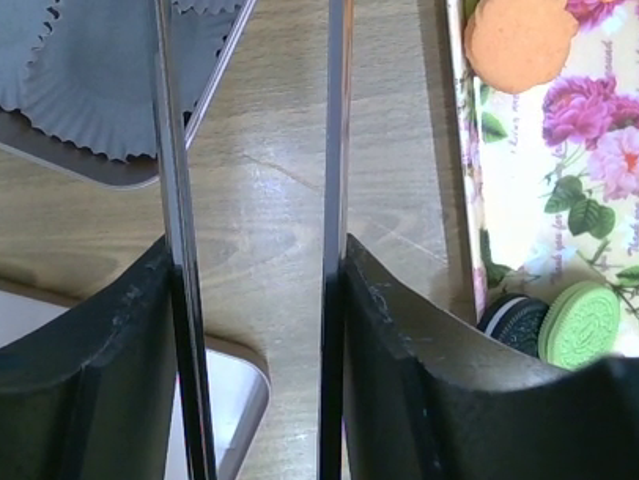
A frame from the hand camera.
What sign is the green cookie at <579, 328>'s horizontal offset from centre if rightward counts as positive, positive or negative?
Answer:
positive
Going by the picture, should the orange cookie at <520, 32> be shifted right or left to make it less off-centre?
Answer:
left
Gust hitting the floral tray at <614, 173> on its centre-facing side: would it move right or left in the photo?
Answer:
right
